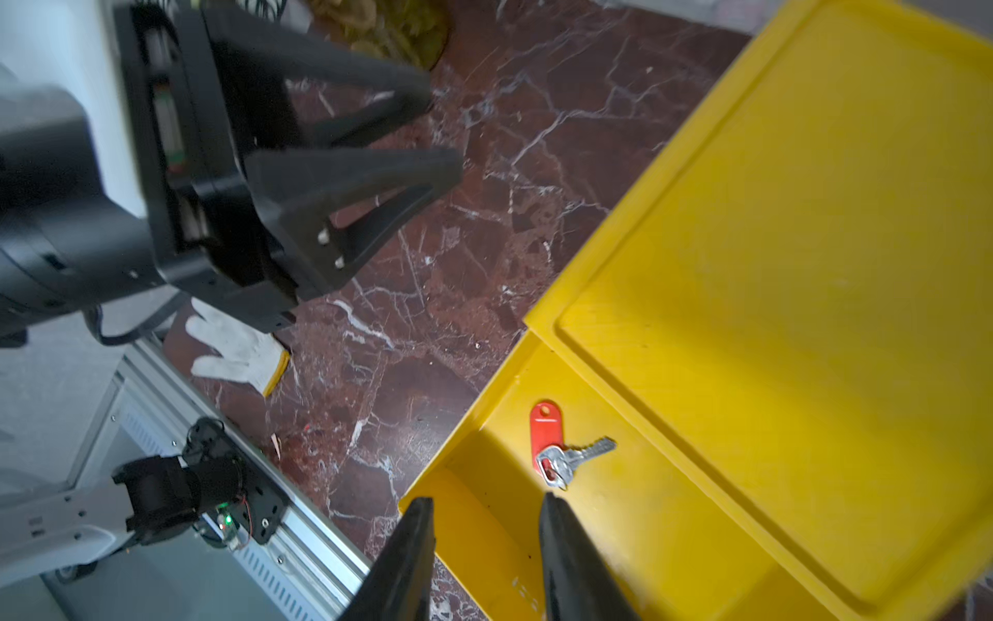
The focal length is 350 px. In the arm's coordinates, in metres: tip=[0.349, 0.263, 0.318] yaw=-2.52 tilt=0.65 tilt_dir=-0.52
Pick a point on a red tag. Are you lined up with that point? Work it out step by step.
Red tag: pixel (546, 415)
Where the gripper would land if lowered vertically: (554, 420)
Error right in the picture ≈ -0.005 m
Error up in the picture ≈ 0.003 m
Picture right, in the arm's axes = (cos(yaw), sin(yaw)) = (cos(-2.52), sin(-2.52)) = (-0.813, -0.582)
Picture up, in the arm's axes = (-sin(yaw), cos(yaw)) = (0.582, -0.813)
Move = error right × picture right + error up × picture up = -0.005 × (-0.813, -0.582) + 0.003 × (0.582, -0.813) = (0.006, 0.000) m
Target = tip + move = (0.349, 0.263) + (0.006, 0.000) = (0.355, 0.263) m
Distance to move = √(0.006² + 0.000²) = 0.006 m
Lined up (within 0.02 m)? 0.006 < 0.02, so yes
